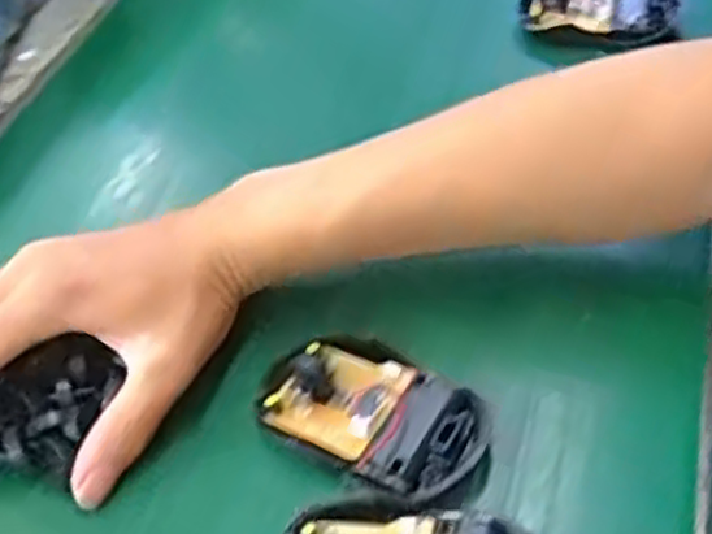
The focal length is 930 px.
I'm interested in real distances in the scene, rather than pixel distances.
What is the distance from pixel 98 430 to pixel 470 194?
0.17 metres

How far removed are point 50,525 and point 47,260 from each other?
10.5 cm

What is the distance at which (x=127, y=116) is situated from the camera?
2.489ft

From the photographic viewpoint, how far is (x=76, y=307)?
38.0cm

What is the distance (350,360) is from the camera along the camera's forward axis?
0.39 metres

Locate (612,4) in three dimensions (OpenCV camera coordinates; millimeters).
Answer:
(155, -158, 546)

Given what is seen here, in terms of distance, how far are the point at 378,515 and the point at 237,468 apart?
2.51 inches

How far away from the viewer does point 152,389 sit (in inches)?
14.94

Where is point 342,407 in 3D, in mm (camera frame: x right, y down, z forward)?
(-5, 56, 375)

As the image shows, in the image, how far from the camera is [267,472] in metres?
0.37

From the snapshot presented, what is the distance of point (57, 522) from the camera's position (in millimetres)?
385

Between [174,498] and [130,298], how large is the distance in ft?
0.26

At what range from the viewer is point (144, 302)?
38.2cm

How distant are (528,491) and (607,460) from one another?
3.7cm

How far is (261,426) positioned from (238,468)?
0.02m

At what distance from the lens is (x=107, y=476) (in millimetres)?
375

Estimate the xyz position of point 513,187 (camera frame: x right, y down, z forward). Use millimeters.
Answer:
(63, -32, 368)

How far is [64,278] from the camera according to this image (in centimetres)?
38.3
